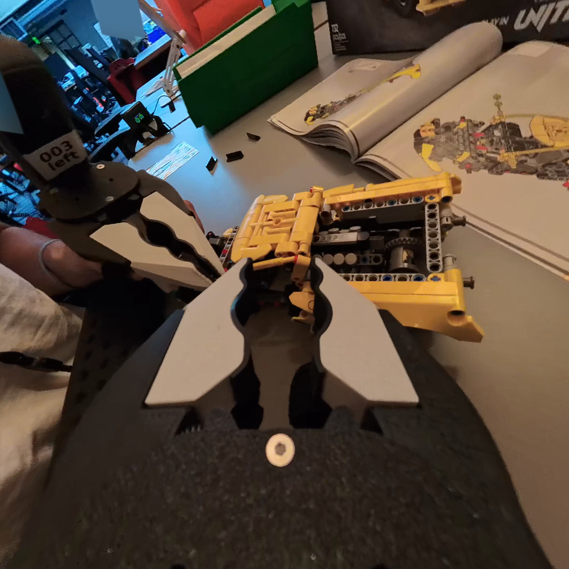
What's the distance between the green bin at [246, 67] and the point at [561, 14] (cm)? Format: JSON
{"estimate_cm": 42.8}
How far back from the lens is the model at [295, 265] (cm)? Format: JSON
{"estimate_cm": 15.2}
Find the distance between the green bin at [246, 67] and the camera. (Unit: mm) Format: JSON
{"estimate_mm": 449}
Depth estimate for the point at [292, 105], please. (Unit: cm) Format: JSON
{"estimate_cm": 43.2}
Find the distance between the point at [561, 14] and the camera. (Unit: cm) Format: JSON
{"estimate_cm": 23.9}
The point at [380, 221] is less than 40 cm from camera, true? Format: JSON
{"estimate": true}
